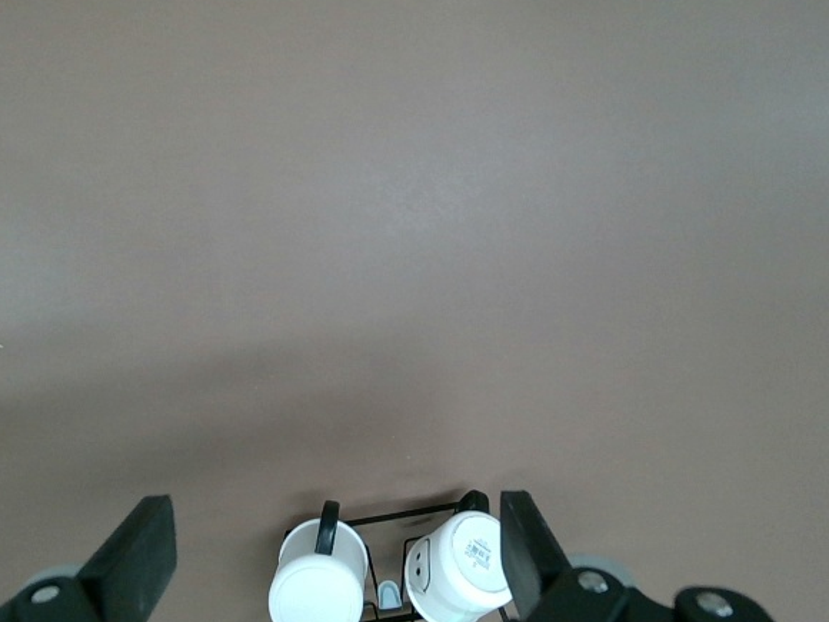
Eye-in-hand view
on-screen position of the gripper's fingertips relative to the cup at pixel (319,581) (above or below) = above
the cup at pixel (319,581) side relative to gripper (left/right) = left
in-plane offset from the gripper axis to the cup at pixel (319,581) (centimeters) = left 3.8 / down 23.8
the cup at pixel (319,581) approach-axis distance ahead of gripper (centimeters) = 32.0
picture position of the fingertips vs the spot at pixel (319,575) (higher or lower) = higher
